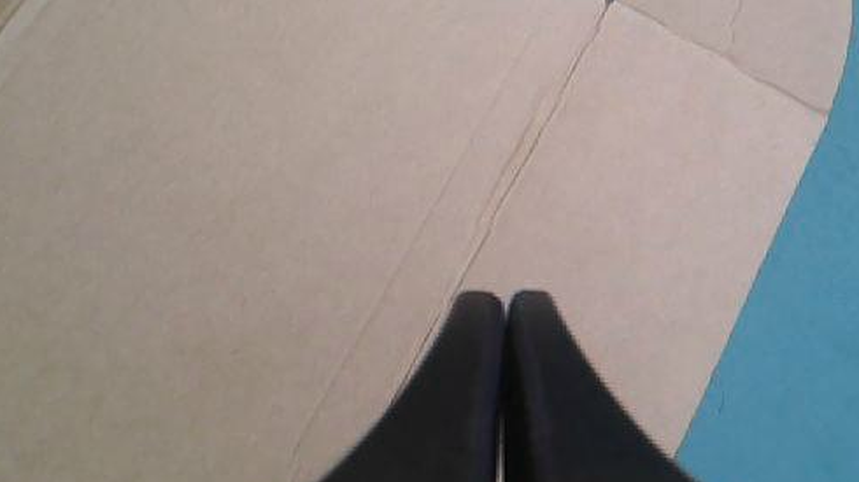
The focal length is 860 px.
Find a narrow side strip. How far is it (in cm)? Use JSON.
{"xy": [637, 202], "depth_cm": 33.5}
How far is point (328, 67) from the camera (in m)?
0.33
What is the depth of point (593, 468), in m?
0.08
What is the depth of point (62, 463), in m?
0.28
